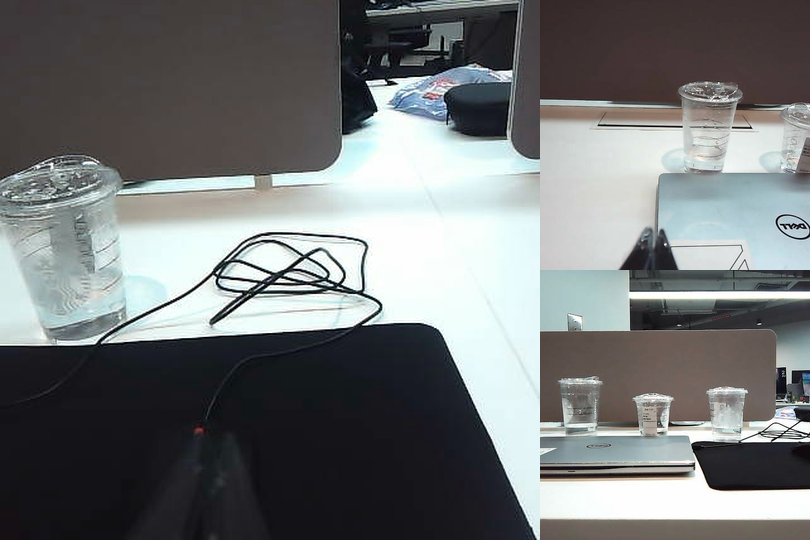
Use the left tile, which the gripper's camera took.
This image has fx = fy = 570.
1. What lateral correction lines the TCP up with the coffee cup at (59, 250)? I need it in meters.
left: 0.144
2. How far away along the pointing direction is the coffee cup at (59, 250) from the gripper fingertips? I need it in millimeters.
271
